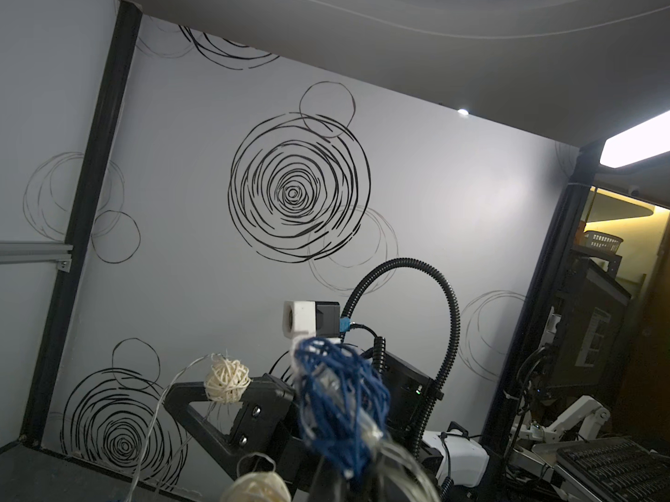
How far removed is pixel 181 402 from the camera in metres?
0.23

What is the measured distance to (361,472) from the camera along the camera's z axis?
0.07 meters

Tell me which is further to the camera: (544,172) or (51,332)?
(51,332)

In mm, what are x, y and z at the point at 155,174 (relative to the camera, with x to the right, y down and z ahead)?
(-406, -161, 751)

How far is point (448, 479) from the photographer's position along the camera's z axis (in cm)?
38.7

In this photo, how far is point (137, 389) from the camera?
2.501ft

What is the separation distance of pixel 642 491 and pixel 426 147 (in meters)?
0.68

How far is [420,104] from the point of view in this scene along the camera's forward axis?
2.203ft

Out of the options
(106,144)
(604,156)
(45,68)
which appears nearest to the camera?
(604,156)

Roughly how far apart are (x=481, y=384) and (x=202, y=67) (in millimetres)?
909

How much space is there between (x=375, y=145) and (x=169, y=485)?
0.89 metres

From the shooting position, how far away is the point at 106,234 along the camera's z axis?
2.520 feet

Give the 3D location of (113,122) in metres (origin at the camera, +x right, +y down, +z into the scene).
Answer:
(-0.493, -0.269, 0.752)

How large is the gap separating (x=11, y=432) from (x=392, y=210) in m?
0.97

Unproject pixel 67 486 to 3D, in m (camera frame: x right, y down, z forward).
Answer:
(-0.539, 0.450, 0.659)

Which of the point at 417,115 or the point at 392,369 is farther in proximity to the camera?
the point at 417,115

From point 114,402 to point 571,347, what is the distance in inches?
38.82

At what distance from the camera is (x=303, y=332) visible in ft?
0.89

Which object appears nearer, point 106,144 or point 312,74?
point 312,74

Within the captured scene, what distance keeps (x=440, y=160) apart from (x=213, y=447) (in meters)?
0.63

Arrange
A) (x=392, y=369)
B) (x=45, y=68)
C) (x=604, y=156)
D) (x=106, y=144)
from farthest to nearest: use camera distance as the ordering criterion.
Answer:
(x=106, y=144), (x=45, y=68), (x=604, y=156), (x=392, y=369)

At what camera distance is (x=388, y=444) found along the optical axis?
7.9 cm

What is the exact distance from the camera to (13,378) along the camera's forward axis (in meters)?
0.72
